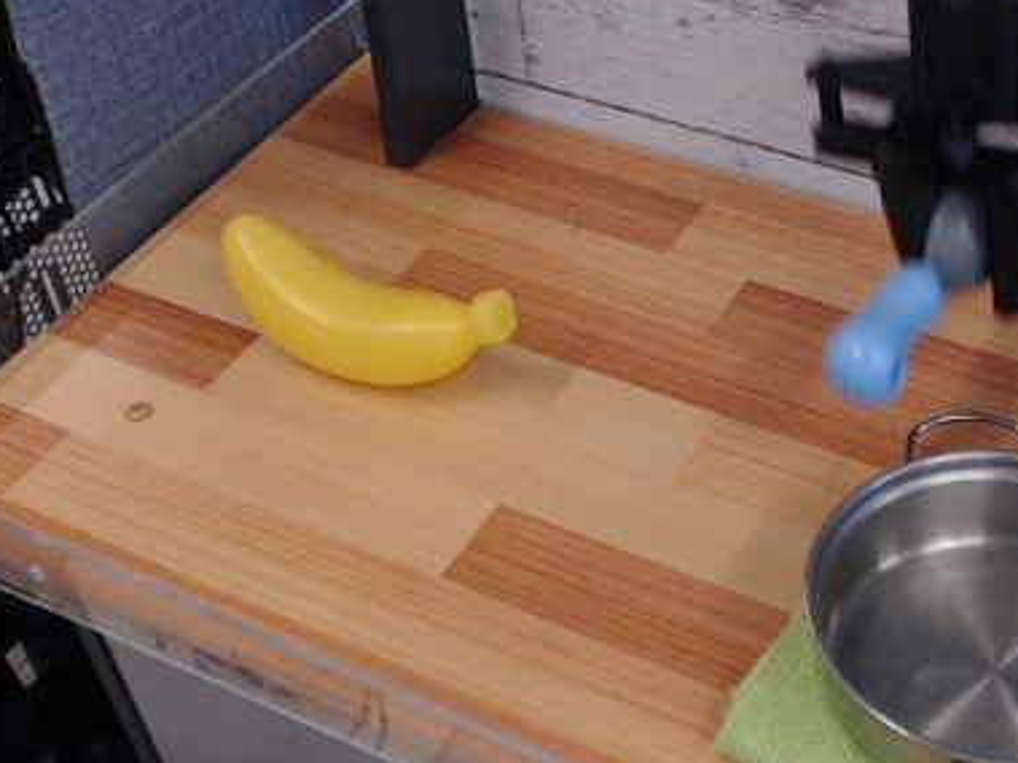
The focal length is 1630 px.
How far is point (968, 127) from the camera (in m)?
0.428
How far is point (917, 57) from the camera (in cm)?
42.5
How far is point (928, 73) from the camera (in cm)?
42.7
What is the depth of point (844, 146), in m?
0.468
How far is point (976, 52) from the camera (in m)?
0.414
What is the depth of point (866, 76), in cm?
44.9
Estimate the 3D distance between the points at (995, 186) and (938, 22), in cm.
5.4
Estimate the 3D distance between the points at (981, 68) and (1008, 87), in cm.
0.8
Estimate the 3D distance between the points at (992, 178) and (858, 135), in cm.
4.1
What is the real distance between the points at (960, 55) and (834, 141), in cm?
6.0
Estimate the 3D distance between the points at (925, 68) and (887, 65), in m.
0.027
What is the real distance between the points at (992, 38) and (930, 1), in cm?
1.8
